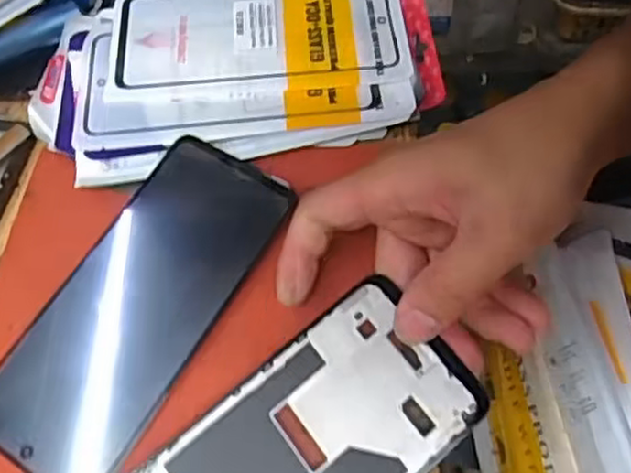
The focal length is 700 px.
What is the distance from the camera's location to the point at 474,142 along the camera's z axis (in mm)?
289

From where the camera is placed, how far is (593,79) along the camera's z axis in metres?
0.30

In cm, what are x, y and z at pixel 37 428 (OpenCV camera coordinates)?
(-11.9, 7.9, 32.9)

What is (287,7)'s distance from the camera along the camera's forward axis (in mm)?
410

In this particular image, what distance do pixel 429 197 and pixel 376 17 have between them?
0.16m

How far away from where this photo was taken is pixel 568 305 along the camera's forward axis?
374mm

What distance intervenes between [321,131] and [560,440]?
0.613 feet

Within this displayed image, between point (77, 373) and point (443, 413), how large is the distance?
0.533ft

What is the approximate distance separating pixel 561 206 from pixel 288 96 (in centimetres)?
16.7

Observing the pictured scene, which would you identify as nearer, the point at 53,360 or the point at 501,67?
the point at 53,360

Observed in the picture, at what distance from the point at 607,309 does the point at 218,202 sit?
0.656ft

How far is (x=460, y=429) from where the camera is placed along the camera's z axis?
304 millimetres

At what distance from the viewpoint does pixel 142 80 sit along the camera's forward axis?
0.39 metres

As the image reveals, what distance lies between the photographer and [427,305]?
30.1 cm

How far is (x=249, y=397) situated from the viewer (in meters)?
0.32

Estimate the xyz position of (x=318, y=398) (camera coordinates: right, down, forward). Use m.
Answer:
(0.002, 0.064, 0.315)

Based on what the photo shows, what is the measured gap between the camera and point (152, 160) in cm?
37.6

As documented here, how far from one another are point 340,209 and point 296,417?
8.8 cm

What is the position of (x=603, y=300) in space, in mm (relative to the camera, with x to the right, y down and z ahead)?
(144, 29, 360)

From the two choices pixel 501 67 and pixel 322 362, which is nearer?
pixel 322 362
